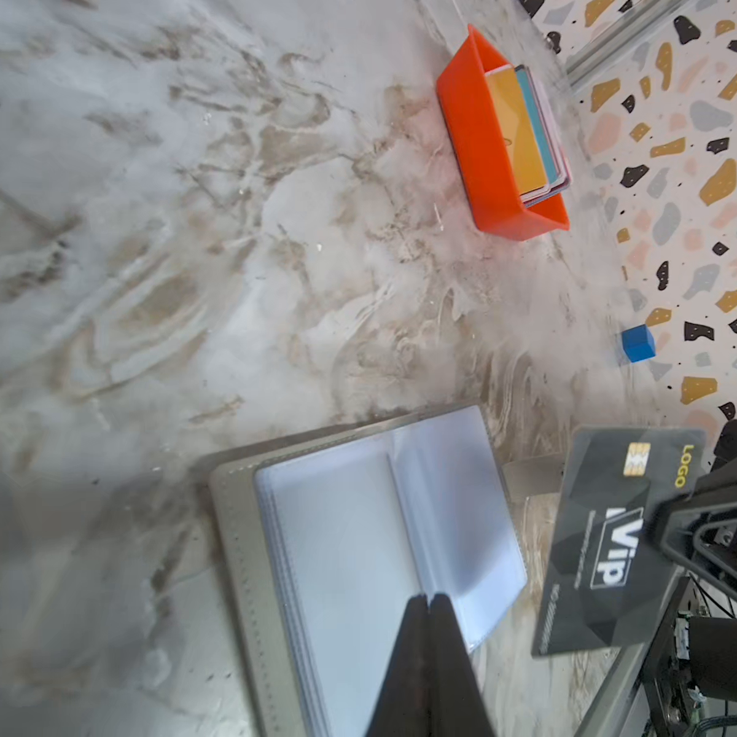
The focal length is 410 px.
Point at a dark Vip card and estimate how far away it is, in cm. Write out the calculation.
Pixel: (629, 467)
Opposite edges: (600, 647), (641, 428)
Size in pixels = sqrt((641 - 600)**2 + (647 - 428)**2) = 223 px
True size ~ 8.2 cm
Distance = focal length * true size / size in pixels = 410 * 8.2 / 223 = 15.1 cm
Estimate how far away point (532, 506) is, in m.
0.269
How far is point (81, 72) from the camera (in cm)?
13.0
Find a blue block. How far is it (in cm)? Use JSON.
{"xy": [637, 339], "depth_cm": 52.9}
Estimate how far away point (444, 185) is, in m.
0.287
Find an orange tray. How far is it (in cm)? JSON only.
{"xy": [514, 221], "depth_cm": 29.8}
